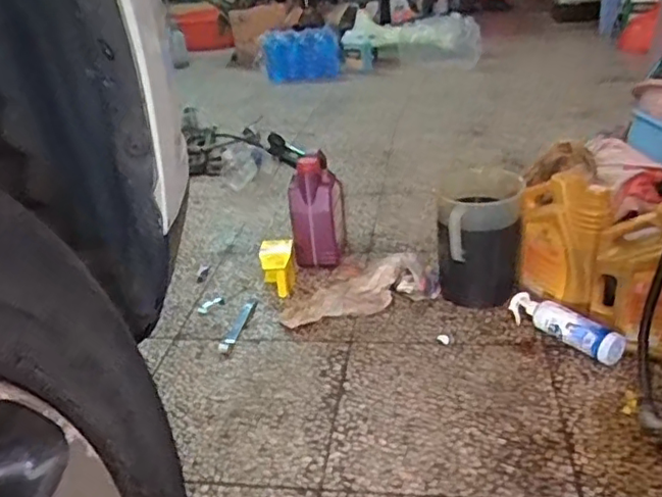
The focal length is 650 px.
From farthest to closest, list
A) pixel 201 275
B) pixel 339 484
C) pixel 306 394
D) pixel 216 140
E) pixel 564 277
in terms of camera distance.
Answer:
1. pixel 216 140
2. pixel 201 275
3. pixel 564 277
4. pixel 306 394
5. pixel 339 484

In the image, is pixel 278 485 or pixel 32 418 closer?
pixel 32 418

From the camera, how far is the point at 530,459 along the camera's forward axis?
1016 mm

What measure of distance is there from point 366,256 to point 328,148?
28.93 inches

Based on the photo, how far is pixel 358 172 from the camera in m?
1.922

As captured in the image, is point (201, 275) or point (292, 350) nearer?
point (292, 350)

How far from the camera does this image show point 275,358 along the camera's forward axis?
1.287 metres

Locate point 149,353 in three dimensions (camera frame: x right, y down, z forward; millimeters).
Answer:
(-377, 218, 1340)

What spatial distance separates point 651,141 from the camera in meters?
1.405

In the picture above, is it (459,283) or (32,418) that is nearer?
(32,418)

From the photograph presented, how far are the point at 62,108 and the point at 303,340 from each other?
90.5cm

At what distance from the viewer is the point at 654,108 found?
1.406m

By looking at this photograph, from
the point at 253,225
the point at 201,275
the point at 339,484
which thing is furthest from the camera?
the point at 253,225

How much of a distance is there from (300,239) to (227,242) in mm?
265

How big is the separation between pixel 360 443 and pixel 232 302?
1.734ft

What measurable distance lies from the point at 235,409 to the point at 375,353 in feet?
0.975

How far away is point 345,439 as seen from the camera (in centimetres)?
108.7

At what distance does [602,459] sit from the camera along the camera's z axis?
100.4 centimetres

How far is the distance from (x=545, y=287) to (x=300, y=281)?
54.3 cm

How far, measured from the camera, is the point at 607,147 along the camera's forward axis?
1.401 meters

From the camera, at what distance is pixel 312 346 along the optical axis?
4.318ft

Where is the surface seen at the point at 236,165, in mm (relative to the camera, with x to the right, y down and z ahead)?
(-302, -263, 2058)

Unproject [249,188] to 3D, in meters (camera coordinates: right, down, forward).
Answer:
(-0.272, -0.201, 2.152)
